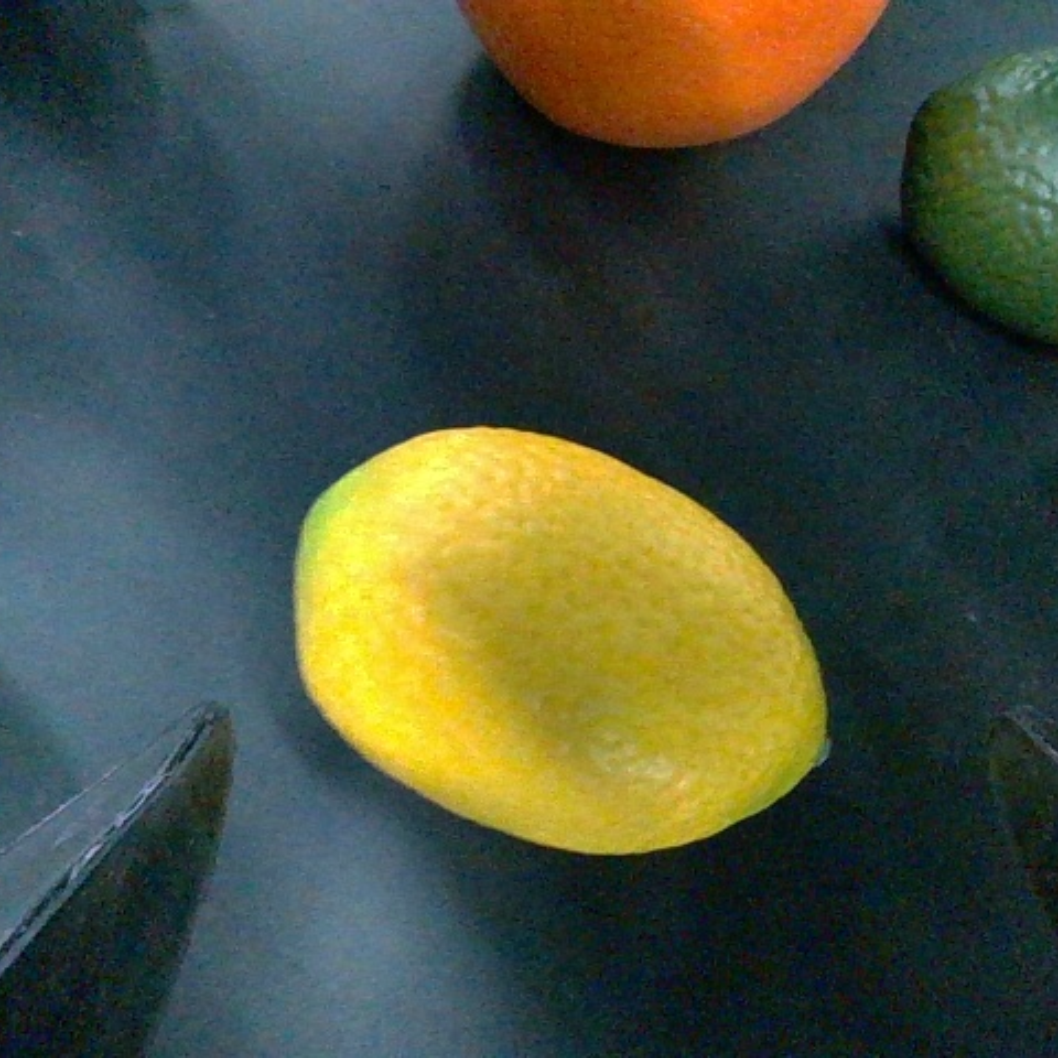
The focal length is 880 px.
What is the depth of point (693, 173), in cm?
21.5
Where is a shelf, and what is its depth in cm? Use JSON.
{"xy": [93, 331], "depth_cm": 17.5}
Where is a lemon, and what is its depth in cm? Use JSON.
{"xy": [554, 640], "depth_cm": 11.3}
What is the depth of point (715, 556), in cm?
12.6
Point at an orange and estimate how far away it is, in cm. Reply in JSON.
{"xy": [675, 54], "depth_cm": 16.7}
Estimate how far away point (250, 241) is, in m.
0.189
